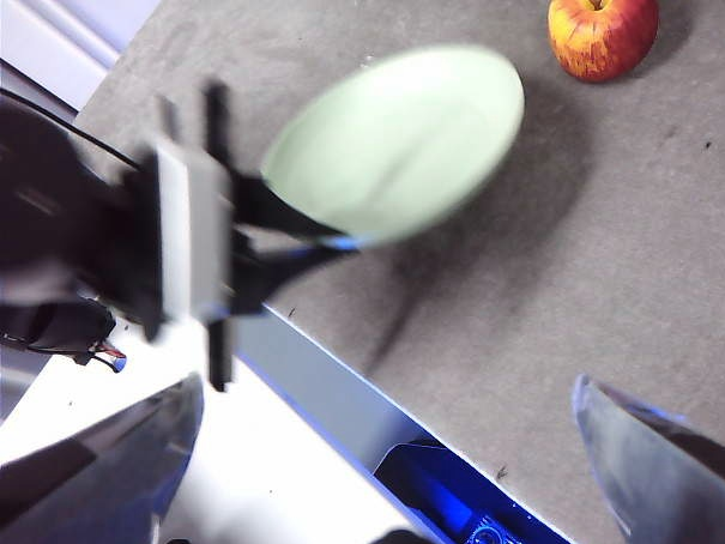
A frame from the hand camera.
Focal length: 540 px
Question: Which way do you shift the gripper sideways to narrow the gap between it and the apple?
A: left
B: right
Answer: B

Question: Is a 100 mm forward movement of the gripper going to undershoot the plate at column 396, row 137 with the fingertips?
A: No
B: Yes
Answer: B

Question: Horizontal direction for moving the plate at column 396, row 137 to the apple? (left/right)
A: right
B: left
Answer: A

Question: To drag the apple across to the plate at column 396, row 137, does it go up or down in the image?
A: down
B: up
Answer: A

